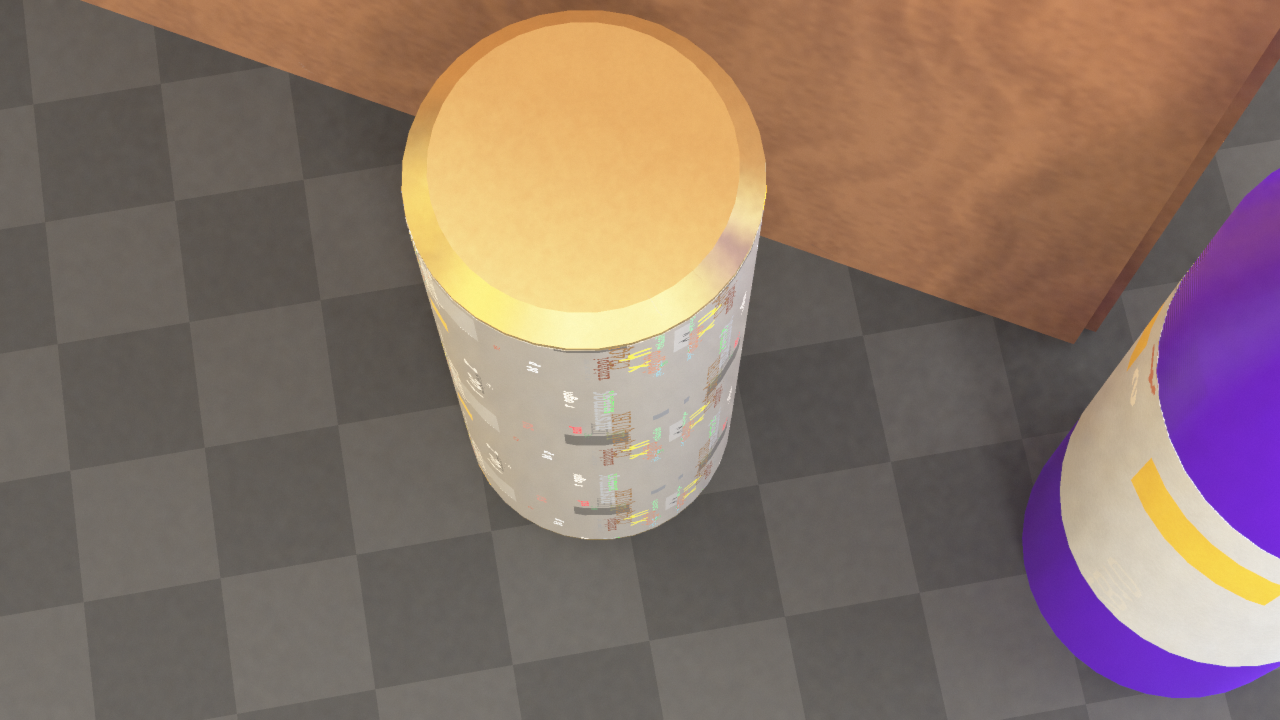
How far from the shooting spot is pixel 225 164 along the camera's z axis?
0.446 metres

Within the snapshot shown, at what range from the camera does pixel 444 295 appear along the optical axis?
0.996 ft

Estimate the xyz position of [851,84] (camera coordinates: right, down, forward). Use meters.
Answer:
(0.036, -0.047, 0.360)

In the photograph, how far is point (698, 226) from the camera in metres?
0.299

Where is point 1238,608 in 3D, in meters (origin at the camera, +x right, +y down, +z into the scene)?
(0.095, 0.039, 0.334)

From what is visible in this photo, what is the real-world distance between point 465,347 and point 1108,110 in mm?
109

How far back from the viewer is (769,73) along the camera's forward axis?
1.205 ft

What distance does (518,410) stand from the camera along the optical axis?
1.105 feet

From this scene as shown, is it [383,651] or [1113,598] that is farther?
[383,651]

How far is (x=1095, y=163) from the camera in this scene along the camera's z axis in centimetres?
35.4

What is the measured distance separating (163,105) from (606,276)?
7.35 inches

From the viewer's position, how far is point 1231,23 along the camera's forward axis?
29.8 cm

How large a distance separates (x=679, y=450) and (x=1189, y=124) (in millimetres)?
103

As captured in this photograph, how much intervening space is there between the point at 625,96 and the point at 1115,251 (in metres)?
0.121

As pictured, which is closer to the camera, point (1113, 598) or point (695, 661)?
point (1113, 598)

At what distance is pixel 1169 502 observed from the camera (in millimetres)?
320

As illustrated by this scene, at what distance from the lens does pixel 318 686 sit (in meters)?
0.413

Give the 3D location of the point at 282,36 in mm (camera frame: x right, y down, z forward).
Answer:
(-74, -67, 434)

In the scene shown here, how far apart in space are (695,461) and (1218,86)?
12.1 centimetres

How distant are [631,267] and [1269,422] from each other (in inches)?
3.51
